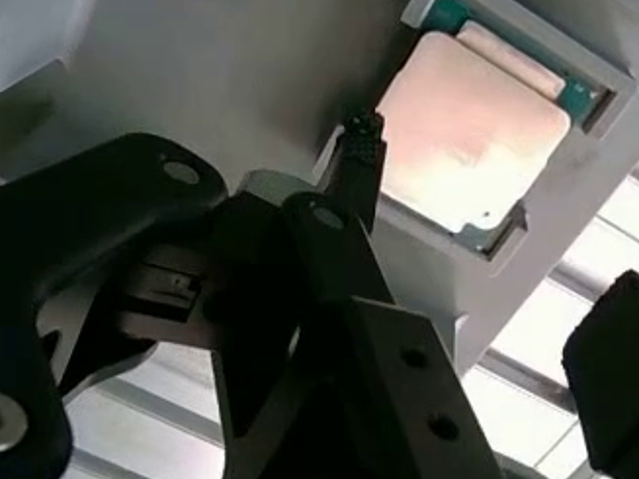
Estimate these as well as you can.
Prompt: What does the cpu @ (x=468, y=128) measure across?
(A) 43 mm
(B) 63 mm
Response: A

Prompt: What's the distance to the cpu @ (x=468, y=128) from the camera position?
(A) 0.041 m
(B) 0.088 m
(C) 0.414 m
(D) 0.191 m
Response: D

